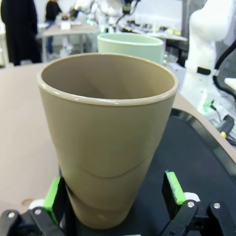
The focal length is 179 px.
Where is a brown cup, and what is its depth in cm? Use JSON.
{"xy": [106, 138], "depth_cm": 8.1}
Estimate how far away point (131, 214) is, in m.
0.184
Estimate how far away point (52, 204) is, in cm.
9.7
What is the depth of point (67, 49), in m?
1.892
